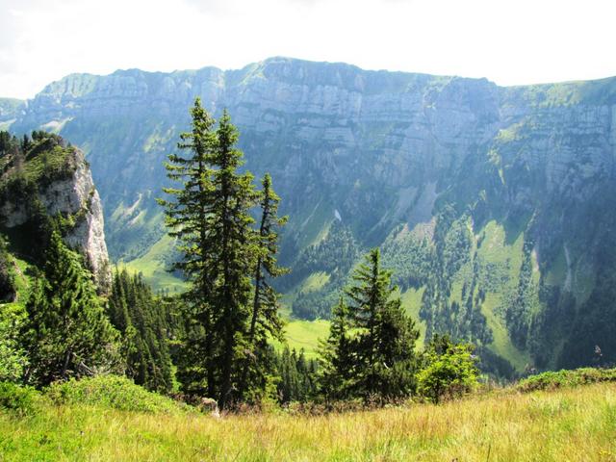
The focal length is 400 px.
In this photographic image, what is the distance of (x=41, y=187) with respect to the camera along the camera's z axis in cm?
6462

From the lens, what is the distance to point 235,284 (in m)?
23.9

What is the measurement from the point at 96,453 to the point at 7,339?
2402 centimetres

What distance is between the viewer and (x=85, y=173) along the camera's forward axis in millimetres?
74812

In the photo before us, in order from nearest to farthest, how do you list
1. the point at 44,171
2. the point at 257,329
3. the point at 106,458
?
the point at 106,458 < the point at 257,329 < the point at 44,171

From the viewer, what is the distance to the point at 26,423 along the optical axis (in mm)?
7090

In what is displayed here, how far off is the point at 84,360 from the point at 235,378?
10725mm

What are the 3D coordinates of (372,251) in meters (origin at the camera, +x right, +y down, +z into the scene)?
(4.82, 1.56, 30.03)

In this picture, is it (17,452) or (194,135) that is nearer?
(17,452)

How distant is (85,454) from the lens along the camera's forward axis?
5.55 metres

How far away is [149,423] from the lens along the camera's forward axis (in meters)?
8.05

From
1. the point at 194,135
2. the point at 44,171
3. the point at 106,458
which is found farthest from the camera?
the point at 44,171

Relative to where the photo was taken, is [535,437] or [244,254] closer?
[535,437]

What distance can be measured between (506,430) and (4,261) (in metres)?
54.0

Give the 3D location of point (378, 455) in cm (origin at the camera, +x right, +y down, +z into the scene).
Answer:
(100, 319, 566)

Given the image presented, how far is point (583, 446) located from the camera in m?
4.89

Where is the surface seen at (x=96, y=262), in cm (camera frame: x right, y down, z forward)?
(-3797, 562, 7169)

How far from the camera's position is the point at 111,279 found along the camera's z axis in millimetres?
77250

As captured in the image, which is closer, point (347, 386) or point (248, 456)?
point (248, 456)

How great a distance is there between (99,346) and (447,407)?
92.8 ft

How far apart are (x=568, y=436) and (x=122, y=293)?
71584 millimetres

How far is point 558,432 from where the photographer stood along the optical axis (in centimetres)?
583

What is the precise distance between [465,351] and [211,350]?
589 inches
